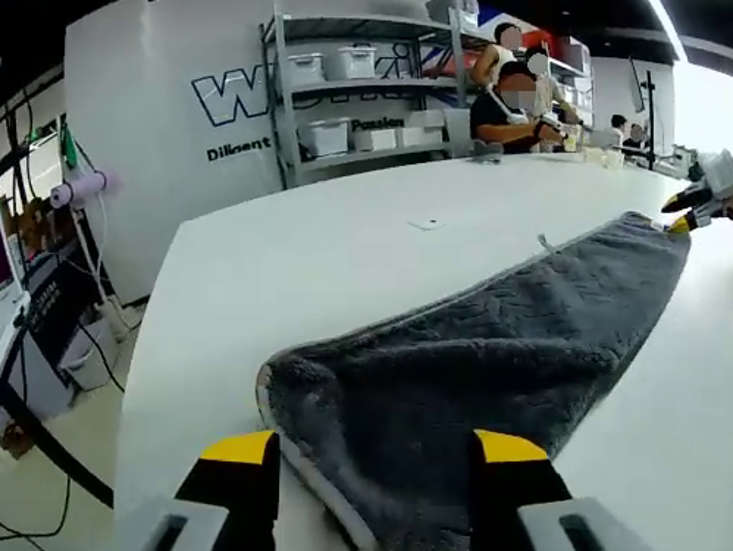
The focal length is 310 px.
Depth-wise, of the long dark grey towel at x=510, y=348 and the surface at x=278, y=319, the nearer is the long dark grey towel at x=510, y=348.
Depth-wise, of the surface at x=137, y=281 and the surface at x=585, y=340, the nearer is the surface at x=585, y=340.
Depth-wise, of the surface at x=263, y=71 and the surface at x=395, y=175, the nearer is the surface at x=395, y=175.
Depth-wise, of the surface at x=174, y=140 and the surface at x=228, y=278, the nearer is the surface at x=228, y=278.
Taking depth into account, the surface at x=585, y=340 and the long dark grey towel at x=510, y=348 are 2.6 in apart.
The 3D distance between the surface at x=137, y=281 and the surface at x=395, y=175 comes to 87.6 in.
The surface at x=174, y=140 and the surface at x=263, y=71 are 35.2 in apart.
